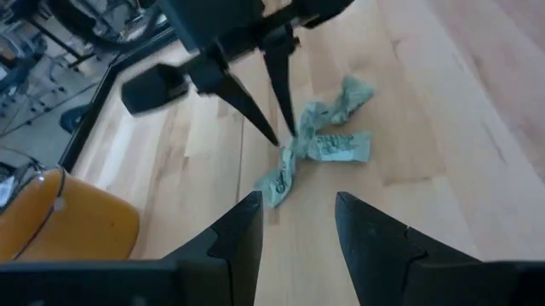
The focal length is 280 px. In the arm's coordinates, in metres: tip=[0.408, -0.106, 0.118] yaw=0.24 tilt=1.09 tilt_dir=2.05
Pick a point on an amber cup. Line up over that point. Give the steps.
Amber cup: pixel (59, 222)
Where the gripper would land: (356, 276)
Offset right in the picture ≈ -0.234 m
Offset up in the picture ≈ 0.052 m
Picture right, in the arm's axes = (cos(yaw), sin(yaw)) = (cos(0.24), sin(0.24)) = (0.971, 0.238)
Picture up, in the arm's axes = (-sin(yaw), cos(yaw)) = (-0.238, 0.971)
Move = offset right × picture right + offset up × picture up = -0.234 × (0.971, 0.238) + 0.052 × (-0.238, 0.971) = (-0.240, -0.005) m
Target = tip + move = (0.408, -0.106) + (-0.240, -0.005) = (0.168, -0.111) m
Distance to move = √((-0.240)² + (-0.005)²) = 0.240 m
Lined up to begin with (within 0.02 m)? 0.240 ≥ 0.02, so no
